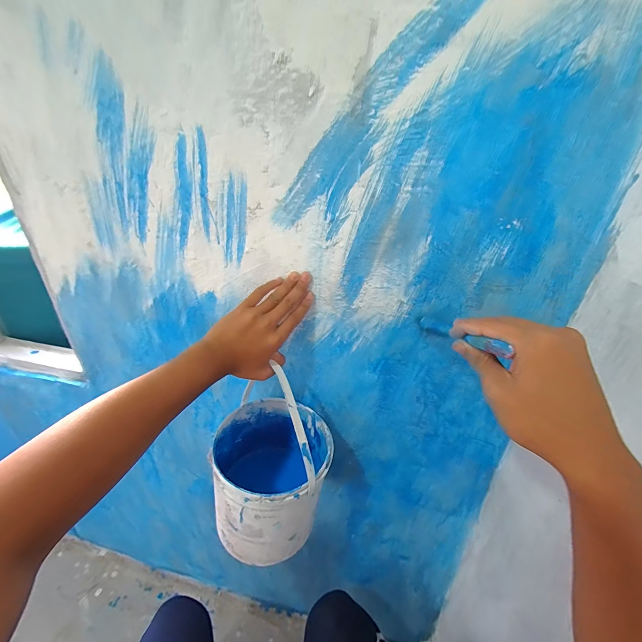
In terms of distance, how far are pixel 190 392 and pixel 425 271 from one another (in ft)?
1.10

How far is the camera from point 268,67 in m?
0.34

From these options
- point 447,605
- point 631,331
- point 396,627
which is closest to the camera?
point 631,331

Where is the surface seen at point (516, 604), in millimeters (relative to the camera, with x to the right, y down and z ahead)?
(293, 425, 454)

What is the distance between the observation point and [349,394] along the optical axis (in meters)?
0.52

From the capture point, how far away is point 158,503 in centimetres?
81.3

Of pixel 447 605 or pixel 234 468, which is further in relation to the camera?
pixel 447 605

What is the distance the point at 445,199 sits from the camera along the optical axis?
0.36 metres

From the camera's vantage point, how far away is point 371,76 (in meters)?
0.32

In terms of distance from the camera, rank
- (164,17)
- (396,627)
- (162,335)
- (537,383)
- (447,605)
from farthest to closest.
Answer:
1. (396,627)
2. (447,605)
3. (162,335)
4. (164,17)
5. (537,383)

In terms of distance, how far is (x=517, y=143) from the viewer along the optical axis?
0.32 m

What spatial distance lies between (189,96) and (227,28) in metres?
0.09

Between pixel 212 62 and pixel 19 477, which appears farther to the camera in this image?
pixel 212 62

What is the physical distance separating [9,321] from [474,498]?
1.19 metres

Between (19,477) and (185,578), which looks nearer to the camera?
(19,477)

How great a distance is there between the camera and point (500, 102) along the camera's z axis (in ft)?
1.00

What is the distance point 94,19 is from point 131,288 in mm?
347

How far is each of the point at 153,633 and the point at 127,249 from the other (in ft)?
2.16

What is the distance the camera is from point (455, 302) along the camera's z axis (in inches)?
16.21

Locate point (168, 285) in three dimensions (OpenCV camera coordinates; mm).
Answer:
(-255, -60, 507)

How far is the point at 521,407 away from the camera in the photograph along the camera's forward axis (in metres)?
0.23

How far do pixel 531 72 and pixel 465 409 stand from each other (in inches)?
16.76

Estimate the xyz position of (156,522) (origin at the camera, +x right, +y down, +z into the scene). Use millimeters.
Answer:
(-468, 572, 858)
